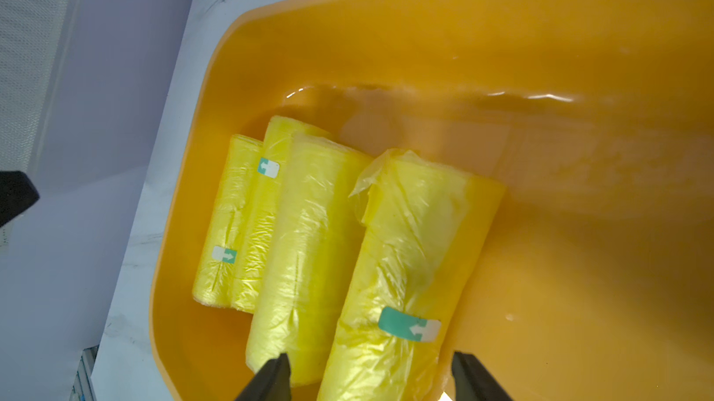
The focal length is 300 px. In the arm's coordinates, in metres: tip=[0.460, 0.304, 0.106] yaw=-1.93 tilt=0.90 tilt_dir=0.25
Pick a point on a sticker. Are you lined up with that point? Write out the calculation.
Sticker: at (407, 327)
Where the gripper would land if lowered vertically: (432, 347)
Offset right in the image ≈ -0.005 m
Offset up in the image ≈ 0.009 m
Image right, in the arm's axes = (cos(yaw), sin(yaw)) = (cos(-1.93), sin(-1.93)) = (-0.352, -0.936)
Image up, in the arm's axes = (-sin(yaw), cos(yaw)) = (0.936, -0.352)
Move = offset right × image right + offset up × image up = -0.005 × (-0.352, -0.936) + 0.009 × (0.936, -0.352) = (0.010, 0.002) m
New position = tip + move = (0.460, 0.304) + (0.010, 0.002) = (0.470, 0.306) m
Distance to move = √(0.010² + 0.002²) = 0.010 m
Lined up (within 0.02 m)? 0.010 < 0.02, so yes
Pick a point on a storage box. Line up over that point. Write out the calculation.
Storage box: at (613, 288)
Where the gripper would land if lowered vertically: (432, 347)
Offset right in the image ≈ 0.069 m
Offset up in the image ≈ 0.025 m
Image right, in the arm's axes = (cos(yaw), sin(yaw)) = (cos(-1.93), sin(-1.93)) = (-0.352, -0.936)
Image up, in the arm's axes = (-sin(yaw), cos(yaw)) = (0.936, -0.352)
Move = offset right × image right + offset up × image up = 0.069 × (-0.352, -0.936) + 0.025 × (0.936, -0.352) = (-0.001, -0.073) m
New position = tip + move = (0.460, 0.304) + (-0.001, -0.073) = (0.459, 0.231) m
Distance to move = √((-0.001)² + (-0.073)²) = 0.073 m
Lined up already (within 0.02 m)? 0.073 ≥ 0.02, so no
